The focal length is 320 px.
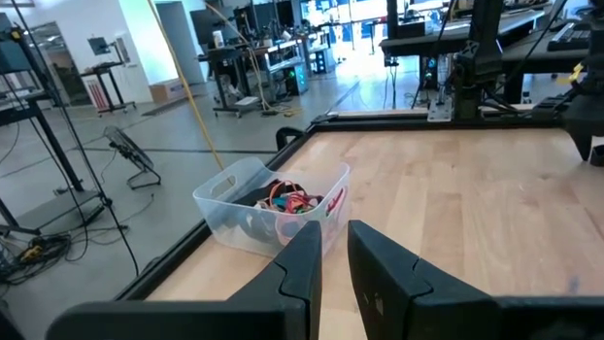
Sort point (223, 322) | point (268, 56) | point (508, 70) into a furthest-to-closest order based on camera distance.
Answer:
1. point (268, 56)
2. point (508, 70)
3. point (223, 322)

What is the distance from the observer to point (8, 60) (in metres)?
1.900

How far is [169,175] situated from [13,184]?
1913mm

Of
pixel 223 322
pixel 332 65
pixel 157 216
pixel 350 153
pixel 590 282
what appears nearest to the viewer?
pixel 223 322

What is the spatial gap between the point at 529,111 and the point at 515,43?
2.353 feet

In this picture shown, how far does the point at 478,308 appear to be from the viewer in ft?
0.125

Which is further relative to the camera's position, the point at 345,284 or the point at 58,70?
the point at 58,70

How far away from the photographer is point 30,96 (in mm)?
2153

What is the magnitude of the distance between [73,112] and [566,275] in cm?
735.8

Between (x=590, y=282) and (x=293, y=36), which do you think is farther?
(x=293, y=36)

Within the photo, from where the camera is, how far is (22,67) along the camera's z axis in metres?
1.962

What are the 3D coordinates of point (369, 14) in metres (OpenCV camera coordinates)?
(0.990, -2.283, 4.612)

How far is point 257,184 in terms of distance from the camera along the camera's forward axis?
1.694 ft

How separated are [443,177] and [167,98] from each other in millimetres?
6216

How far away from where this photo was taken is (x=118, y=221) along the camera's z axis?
232.0cm

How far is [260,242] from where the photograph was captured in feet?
1.300

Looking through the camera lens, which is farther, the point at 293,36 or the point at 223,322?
the point at 293,36

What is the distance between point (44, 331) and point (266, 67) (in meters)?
4.009

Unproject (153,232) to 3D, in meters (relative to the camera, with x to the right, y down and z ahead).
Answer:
(-0.995, 0.421, 2.099)

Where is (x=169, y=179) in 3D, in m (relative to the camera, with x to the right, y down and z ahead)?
(-1.233, 0.086, 2.919)

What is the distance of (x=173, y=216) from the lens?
226.4cm

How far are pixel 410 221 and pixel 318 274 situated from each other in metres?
0.383

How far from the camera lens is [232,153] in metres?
3.280
